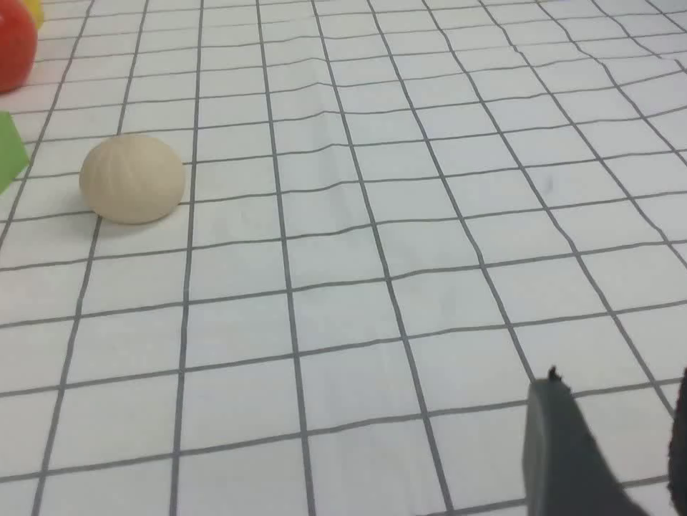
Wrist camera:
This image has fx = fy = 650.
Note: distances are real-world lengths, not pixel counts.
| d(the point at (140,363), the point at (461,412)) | 5.4 inches |
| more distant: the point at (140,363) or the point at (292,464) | The point at (140,363) |
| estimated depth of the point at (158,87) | 18.4 inches |
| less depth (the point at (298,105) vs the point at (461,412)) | The point at (461,412) |
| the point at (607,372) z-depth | 10.5 inches |
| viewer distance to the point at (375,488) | 9.1 inches |
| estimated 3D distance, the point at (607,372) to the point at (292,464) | 5.3 inches |
